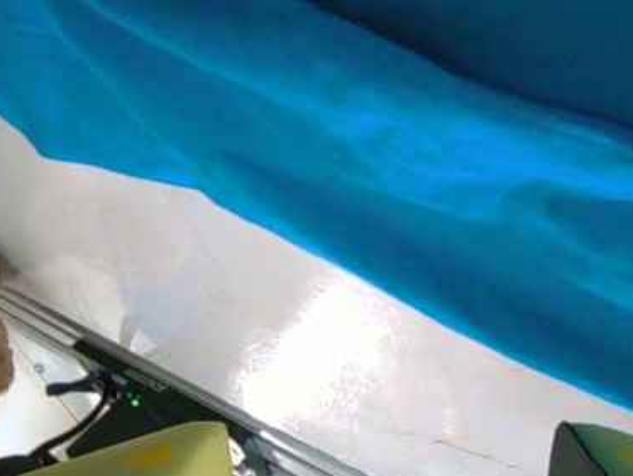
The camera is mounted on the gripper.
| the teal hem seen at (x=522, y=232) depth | 14.9 cm. |
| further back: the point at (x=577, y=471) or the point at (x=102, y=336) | The point at (x=102, y=336). |
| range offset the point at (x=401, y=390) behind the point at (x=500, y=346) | 8.6 cm. |
